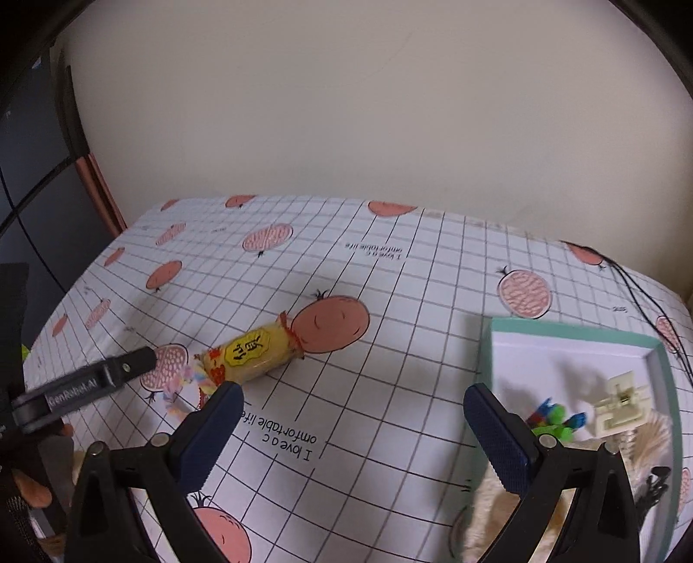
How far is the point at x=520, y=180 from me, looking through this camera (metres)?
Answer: 0.286
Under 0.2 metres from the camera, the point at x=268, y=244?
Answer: No.
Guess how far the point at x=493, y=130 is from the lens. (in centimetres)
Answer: 25.8
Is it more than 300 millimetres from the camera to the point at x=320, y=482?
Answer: No.
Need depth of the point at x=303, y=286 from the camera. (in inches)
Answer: 10.7
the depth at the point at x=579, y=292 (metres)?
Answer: 0.219
